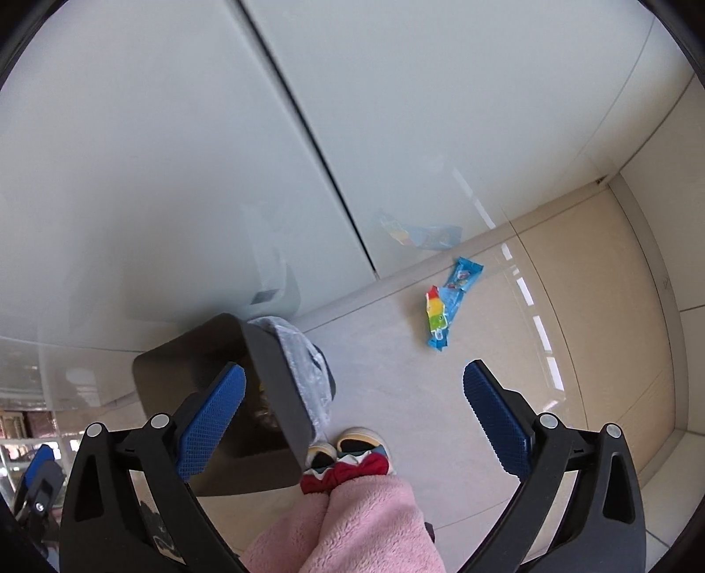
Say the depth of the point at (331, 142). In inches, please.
It's roughly 5.4 in from the lens.
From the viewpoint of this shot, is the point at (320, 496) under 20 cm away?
no
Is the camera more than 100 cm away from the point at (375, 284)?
no
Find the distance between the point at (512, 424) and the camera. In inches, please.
The depth is 2.4 in.
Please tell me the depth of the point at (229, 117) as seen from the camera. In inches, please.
Approximately 3.7 in.
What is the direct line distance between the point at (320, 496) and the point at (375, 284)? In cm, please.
approx 44.1 cm
